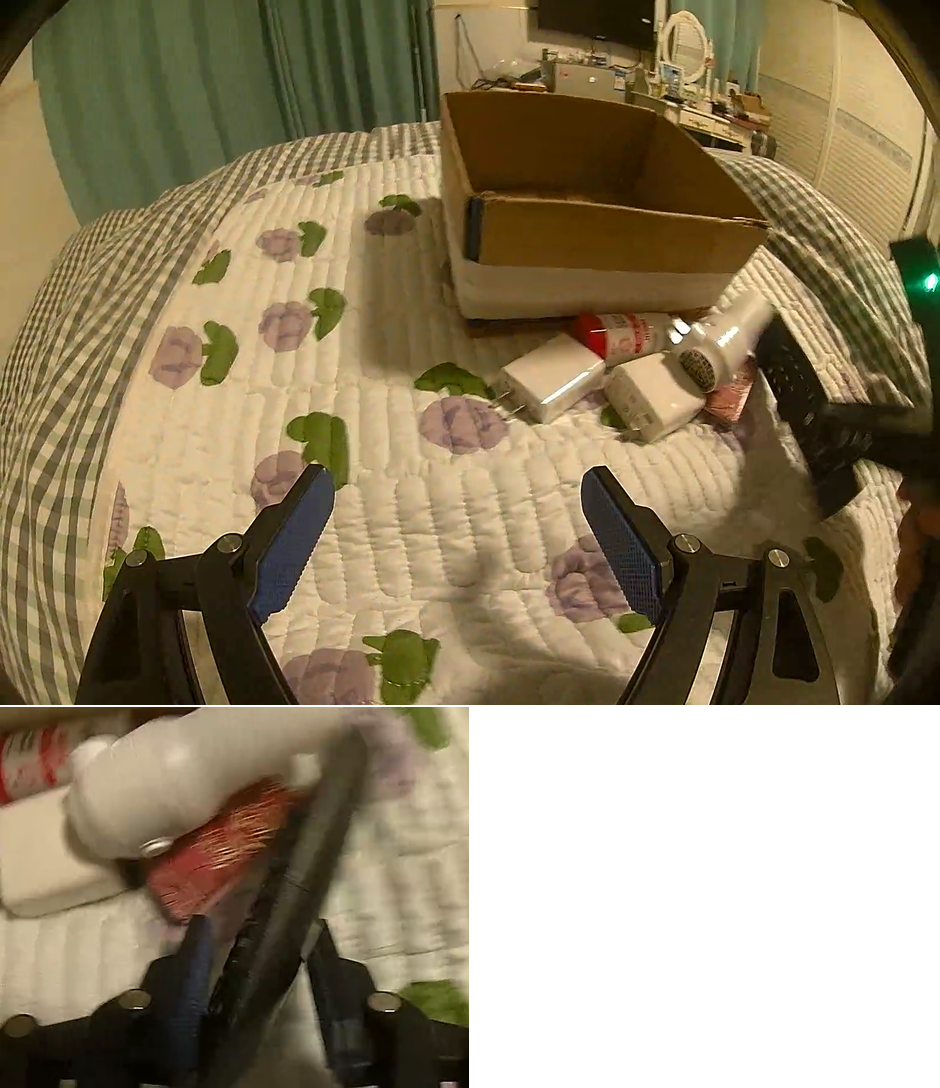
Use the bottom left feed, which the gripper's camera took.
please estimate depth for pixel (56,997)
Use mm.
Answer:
Depth: 153 mm.
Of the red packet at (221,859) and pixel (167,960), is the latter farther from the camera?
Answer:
No
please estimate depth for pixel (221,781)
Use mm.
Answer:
132 mm or so.
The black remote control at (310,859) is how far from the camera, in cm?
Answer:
11.1 cm or so.
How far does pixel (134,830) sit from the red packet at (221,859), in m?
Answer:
Somewhere around 0.038 m.
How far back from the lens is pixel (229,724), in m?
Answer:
The depth is 0.127 m.
